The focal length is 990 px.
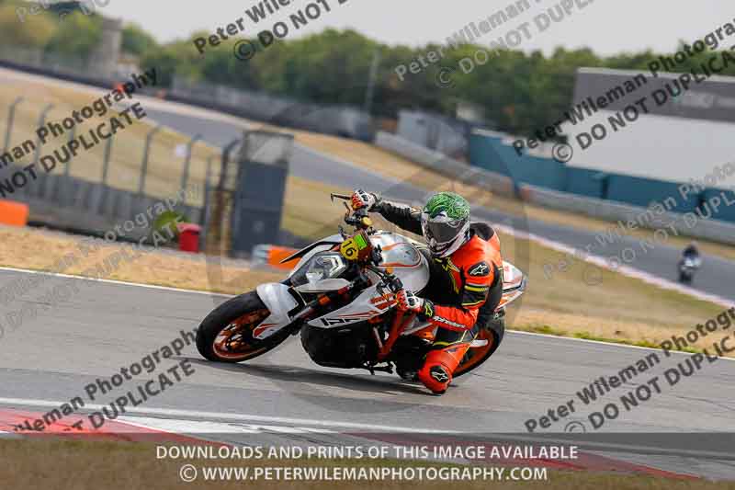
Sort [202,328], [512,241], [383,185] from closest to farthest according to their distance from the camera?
[202,328] < [512,241] < [383,185]

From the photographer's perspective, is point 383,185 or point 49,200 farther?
point 383,185

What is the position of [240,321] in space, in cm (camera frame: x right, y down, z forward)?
(-96, 57, 743)

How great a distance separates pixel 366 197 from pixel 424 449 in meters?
2.24

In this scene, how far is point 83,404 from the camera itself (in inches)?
244

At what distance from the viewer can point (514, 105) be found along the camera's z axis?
70.0 m

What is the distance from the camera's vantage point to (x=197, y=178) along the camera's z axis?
36312mm

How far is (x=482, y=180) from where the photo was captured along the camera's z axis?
572 inches

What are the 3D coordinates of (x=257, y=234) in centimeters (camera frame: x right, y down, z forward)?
(-236, -22, 2128)

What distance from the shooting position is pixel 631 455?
22.9 ft

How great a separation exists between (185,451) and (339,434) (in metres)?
1.29

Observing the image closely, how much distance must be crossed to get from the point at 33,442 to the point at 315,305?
2.67 metres

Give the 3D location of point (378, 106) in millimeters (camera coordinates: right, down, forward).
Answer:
(851, -10286, 73312)

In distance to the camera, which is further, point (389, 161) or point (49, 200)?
point (389, 161)

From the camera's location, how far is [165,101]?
6303cm

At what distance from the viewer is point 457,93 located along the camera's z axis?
7481 cm

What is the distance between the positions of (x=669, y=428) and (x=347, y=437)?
3067 millimetres

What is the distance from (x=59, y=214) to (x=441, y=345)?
56.4 feet

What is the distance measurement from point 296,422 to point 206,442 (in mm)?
922

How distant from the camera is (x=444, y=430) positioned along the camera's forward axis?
6918mm

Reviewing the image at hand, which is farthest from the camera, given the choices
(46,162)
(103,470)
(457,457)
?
(46,162)

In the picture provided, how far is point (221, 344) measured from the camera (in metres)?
7.70

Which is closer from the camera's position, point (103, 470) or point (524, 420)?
point (103, 470)
